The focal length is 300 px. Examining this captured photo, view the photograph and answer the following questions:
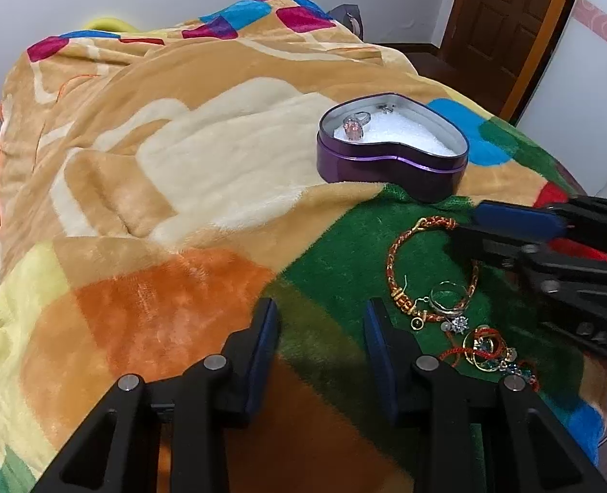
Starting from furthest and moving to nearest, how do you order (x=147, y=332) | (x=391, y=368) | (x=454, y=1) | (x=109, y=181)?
(x=454, y=1) > (x=109, y=181) > (x=147, y=332) > (x=391, y=368)

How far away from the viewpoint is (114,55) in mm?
354

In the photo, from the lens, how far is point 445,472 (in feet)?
0.13

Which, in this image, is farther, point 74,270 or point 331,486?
point 74,270

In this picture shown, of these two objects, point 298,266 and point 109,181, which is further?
point 109,181

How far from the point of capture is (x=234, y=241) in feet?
0.52

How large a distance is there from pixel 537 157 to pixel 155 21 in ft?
4.63

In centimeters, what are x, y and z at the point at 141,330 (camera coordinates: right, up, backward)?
(-7.0, -3.7, -11.1)

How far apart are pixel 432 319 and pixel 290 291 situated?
0.07 metres

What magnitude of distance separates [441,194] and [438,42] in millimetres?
2196

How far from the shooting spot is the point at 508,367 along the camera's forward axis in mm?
113

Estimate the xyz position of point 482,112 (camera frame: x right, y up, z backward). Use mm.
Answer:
(206, 155, -272)

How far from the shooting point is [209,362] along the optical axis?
8.1cm

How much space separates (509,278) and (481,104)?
67.78 inches

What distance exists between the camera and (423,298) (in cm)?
14.1

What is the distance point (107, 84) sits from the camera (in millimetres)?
233

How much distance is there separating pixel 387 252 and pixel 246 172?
10.8 centimetres

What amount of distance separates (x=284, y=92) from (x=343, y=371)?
24.0cm

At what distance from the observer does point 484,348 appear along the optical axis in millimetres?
121

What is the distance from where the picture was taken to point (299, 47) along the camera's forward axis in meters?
0.30

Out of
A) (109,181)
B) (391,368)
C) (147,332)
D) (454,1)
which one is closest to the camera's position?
(391,368)

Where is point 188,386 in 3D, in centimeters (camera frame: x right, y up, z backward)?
(-3.2, -3.8, -7.0)

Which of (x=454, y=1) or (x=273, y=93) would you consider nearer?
(x=273, y=93)
